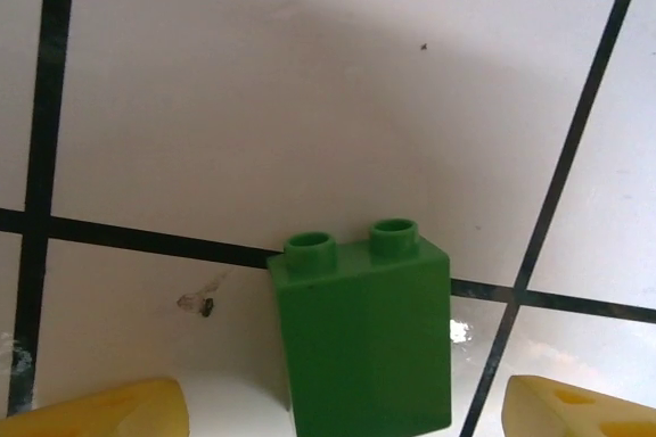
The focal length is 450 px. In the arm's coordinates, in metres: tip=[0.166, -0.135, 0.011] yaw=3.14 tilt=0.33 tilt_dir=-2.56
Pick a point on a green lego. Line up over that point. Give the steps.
Green lego: at (362, 304)
Going straight down, the gripper lands at: (340, 396)
Gap right in the picture ≈ 0.001 m
Gap up in the picture ≈ 0.024 m
Picture right, in the arm's axes = (cos(yaw), sin(yaw)) = (cos(3.14), sin(3.14)) = (-1.000, 0.002)
Picture up, in the arm's axes = (-sin(yaw), cos(yaw)) = (-0.002, -1.000)
Move = gap right × picture right + gap up × picture up = 0.001 × (-1.000, 0.002) + 0.024 × (-0.002, -1.000) = (-0.001, -0.024) m
New position = tip + move = (0.166, -0.135) + (-0.001, -0.024) = (0.165, -0.159) m
Distance to move = √((-0.001)² + (-0.024)²) = 0.024 m
Lined up before the move (within 0.02 m)? 0.024 ≥ 0.02, so no
